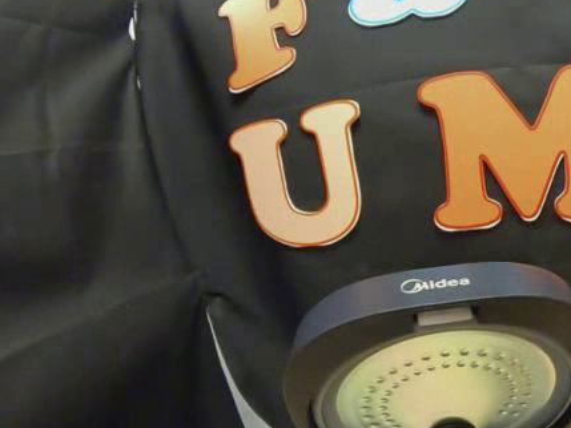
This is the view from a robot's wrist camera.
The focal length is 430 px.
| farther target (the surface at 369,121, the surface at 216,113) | the surface at 216,113 |
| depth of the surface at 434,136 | 0.713 m |
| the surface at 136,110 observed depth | 1.048 m |
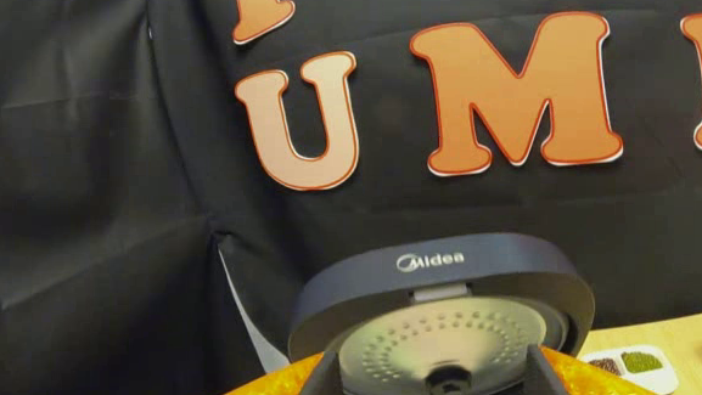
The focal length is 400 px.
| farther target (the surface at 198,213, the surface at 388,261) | the surface at 198,213 |
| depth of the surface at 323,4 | 0.747 m |
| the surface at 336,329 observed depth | 0.233 m |
